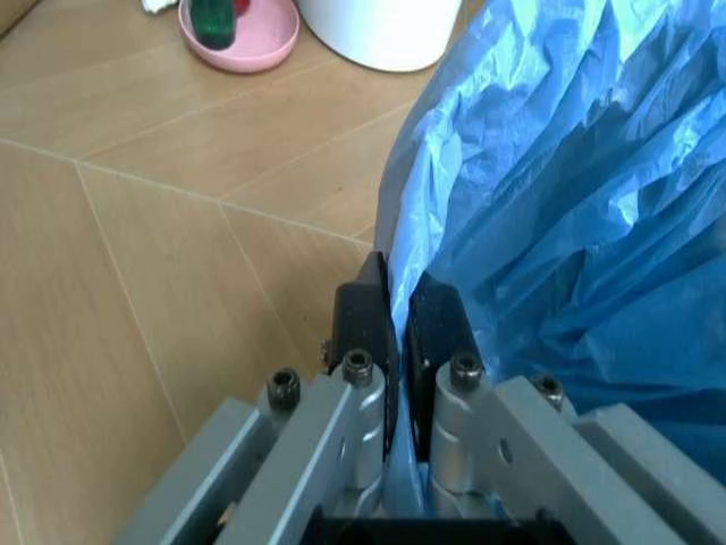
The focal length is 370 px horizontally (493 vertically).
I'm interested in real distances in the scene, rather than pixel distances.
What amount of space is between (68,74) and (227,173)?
11.59 inches

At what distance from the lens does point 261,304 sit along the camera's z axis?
489mm

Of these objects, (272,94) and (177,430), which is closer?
(177,430)

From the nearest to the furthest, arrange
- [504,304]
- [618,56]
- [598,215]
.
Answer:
[618,56]
[598,215]
[504,304]

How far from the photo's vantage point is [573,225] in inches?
7.89

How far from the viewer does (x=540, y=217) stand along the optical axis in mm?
203

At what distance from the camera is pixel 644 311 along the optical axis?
0.207m

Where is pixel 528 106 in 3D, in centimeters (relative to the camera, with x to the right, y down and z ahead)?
(7.1, -5.4, 15.7)

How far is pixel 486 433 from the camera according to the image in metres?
0.083

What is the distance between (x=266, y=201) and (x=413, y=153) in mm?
475

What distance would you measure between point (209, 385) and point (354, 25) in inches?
21.33

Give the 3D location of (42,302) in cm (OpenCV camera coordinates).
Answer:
(-38.2, 2.5, 43.7)

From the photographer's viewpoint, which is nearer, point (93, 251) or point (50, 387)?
point (50, 387)

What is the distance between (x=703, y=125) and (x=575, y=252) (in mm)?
67

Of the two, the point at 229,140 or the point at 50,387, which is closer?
the point at 50,387

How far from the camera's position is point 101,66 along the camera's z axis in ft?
2.003

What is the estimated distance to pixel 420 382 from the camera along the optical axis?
0.312 feet

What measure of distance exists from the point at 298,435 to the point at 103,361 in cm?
45.0

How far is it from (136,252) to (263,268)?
0.166 m

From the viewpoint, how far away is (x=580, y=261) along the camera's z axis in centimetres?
20.8

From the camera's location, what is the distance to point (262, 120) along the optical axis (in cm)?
62.7

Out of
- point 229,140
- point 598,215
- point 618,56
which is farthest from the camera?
point 229,140

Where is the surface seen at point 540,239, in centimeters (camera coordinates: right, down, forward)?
(10.2, -1.5, 21.0)
